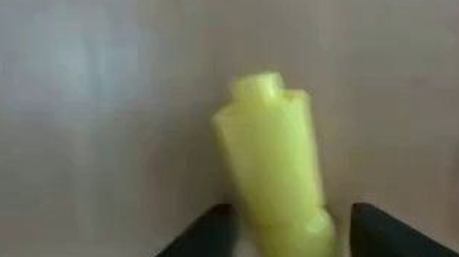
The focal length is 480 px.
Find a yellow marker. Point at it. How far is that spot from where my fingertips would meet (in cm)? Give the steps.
Where the fingertips would meet: at (300, 228), depth ~ 10.9 cm
Yellow marker: at (264, 121), depth ~ 8.8 cm
Ahead = object depth - fingertip depth = 8.8 - 10.9 = -2.1 cm
Right of the fingertips ~ -0.9 cm
Down from the fingertips ~ -2.3 cm
Total distance = sqrt(ahead**2 + right**2 + down**2) = sqrt((-2.1)**2 + (-0.9)**2 + (-2.3)**2) = 3.2 cm
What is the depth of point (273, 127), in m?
0.088
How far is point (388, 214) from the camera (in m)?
0.101
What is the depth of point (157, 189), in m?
0.103
